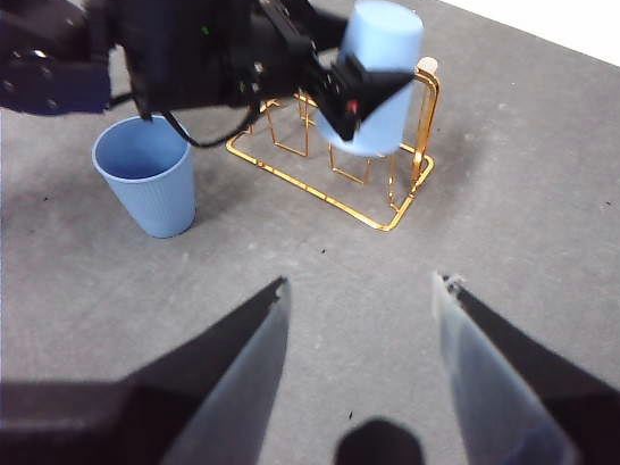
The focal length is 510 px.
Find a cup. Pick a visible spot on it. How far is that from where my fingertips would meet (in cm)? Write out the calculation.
Where the fingertips would meet: pixel (371, 289), depth ≈ 13.4 cm
Cup: pixel (142, 157), depth ≈ 50.7 cm
Forward = object depth - fingertip depth = 50.7 - 13.4 = 37.3 cm
Right of the fingertips ≈ -22.6 cm
Down from the fingertips ≈ -5.9 cm
Total distance = √(forward² + right² + down²) = √(37.3² + (-22.6)² + (-5.9)²) = 44.0 cm
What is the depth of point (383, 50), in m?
0.362
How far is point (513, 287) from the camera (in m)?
0.529
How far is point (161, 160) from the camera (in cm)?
51.6
